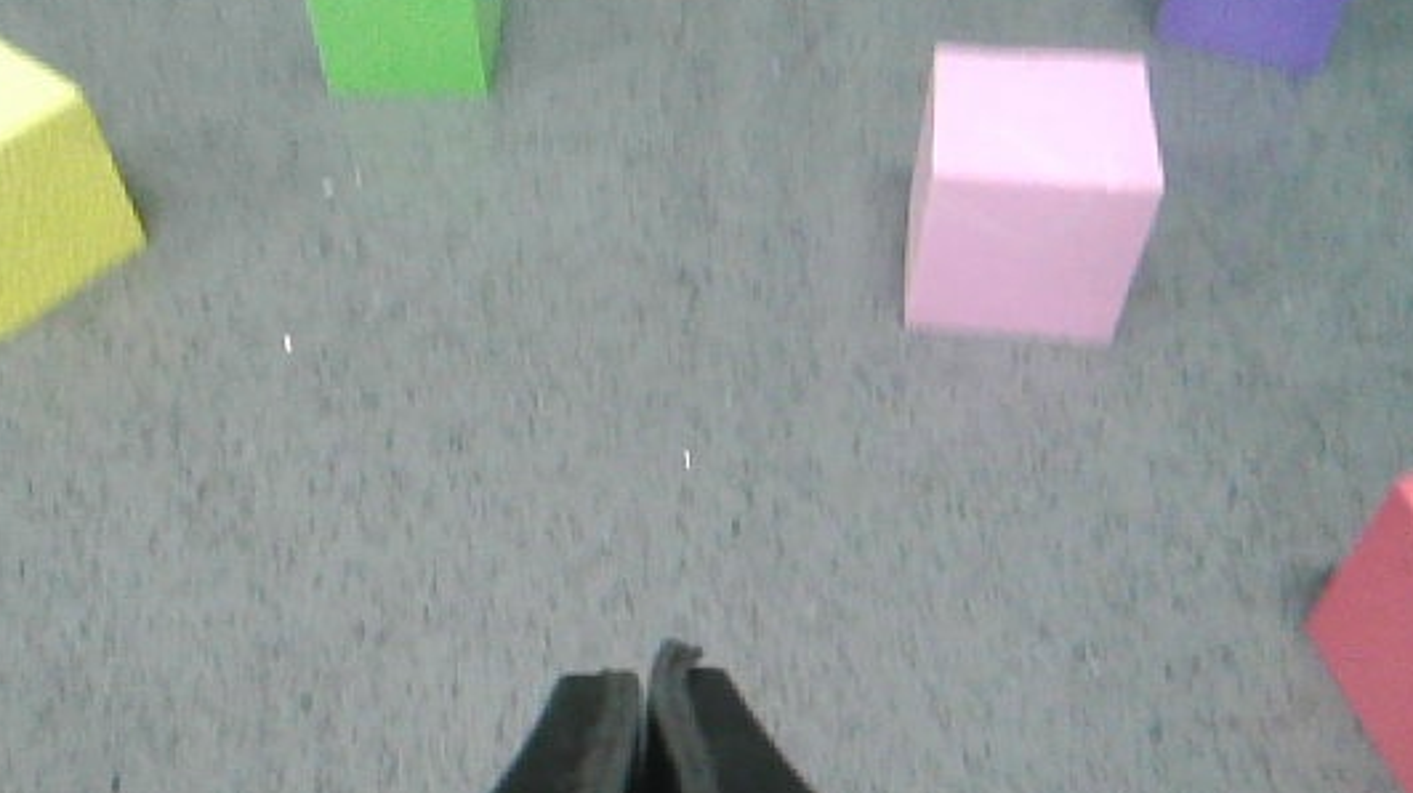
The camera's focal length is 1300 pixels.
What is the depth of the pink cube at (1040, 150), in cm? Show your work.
True size ≈ 8.4 cm
Opposite edges: (1024, 333), (1049, 52)
Size in the image = √((1049 - 1024)² + (333 - 52)²) = 282 px
Distance from the camera = focal length × true size / size in the image = 1300 × 8.4 / 282 = 38.7 cm
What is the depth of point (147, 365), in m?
0.411
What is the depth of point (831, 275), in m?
0.427
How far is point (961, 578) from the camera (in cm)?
34.9
